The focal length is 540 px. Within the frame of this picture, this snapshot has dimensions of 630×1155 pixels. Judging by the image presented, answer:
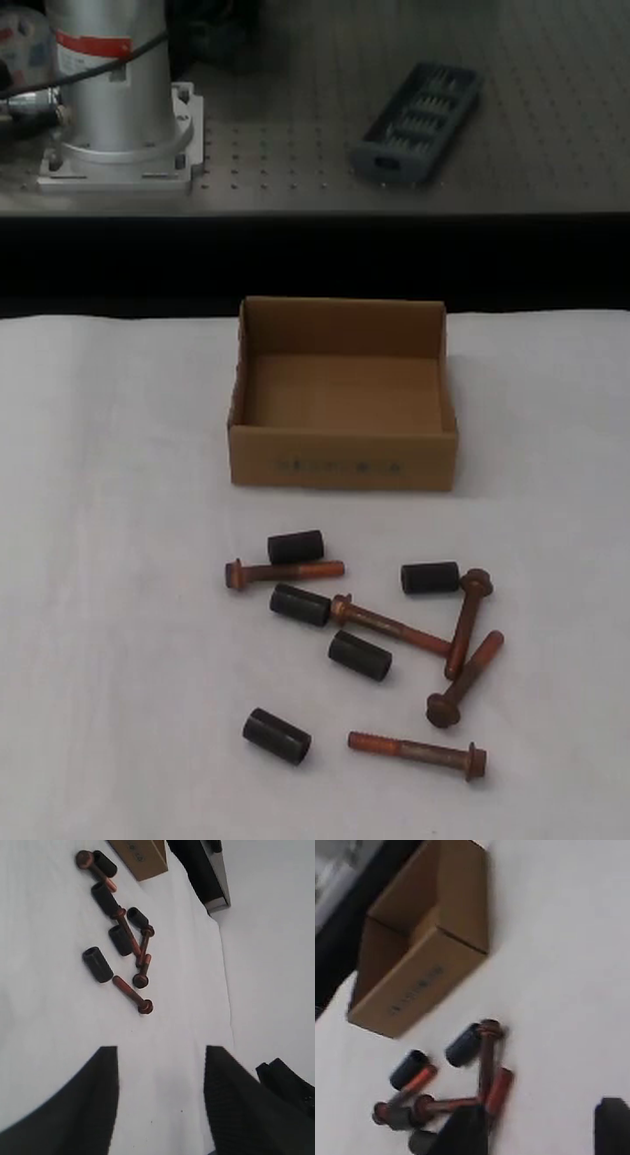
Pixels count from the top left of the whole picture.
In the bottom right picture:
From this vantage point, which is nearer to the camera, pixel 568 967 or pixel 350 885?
pixel 568 967

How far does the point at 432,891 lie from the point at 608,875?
24.6 cm

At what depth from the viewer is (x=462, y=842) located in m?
0.52

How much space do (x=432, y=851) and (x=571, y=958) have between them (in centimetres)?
22.8

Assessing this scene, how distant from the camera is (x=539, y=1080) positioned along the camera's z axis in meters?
0.34

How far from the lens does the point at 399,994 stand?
0.48 metres

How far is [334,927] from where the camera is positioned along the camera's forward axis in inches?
29.46

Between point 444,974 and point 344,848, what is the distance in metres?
0.38

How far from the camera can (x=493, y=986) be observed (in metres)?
0.43

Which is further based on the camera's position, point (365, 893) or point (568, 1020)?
point (365, 893)

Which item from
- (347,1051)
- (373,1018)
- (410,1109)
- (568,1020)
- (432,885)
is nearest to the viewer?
(568,1020)

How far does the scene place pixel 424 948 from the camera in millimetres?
441

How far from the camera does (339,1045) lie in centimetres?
67.0

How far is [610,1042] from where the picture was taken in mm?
296

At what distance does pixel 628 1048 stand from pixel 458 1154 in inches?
8.16

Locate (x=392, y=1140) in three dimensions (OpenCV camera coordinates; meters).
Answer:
(-0.065, 0.117, 0.464)

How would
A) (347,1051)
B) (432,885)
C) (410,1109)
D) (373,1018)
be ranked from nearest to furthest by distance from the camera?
(410,1109) < (373,1018) < (432,885) < (347,1051)

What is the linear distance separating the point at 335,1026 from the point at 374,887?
7.21 inches

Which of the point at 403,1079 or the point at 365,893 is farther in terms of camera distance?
the point at 365,893

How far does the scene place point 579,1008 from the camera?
1.087ft

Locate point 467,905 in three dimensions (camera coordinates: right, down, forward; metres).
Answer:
(-0.004, -0.080, 0.473)

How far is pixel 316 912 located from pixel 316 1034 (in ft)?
0.54

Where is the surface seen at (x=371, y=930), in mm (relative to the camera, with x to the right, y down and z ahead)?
(-106, -71, 587)
